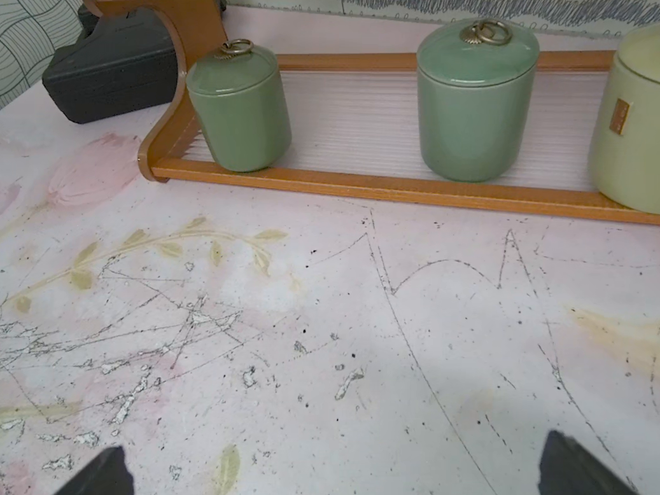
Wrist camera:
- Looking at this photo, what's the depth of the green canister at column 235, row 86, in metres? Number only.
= 0.320
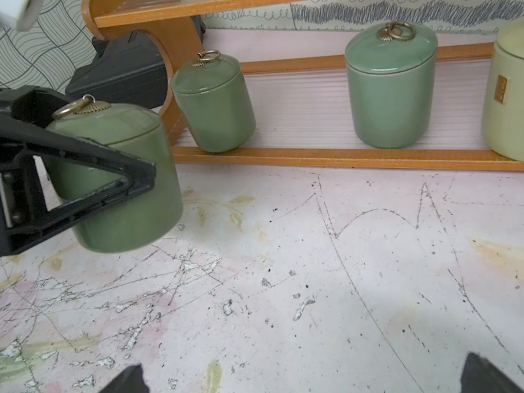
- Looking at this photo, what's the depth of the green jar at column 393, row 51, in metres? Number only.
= 0.272
